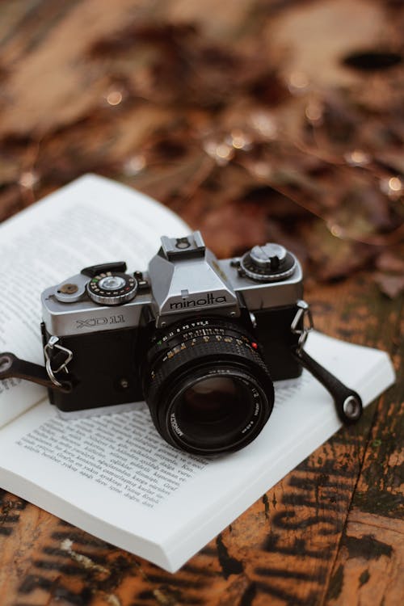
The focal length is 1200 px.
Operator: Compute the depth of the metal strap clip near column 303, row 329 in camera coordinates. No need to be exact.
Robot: 635 millimetres
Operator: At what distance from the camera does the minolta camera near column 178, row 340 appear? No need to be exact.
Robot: 591 millimetres
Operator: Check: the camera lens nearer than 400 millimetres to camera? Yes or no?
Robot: no
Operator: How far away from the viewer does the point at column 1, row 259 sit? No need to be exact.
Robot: 678 millimetres
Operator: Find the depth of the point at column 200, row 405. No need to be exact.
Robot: 622 millimetres
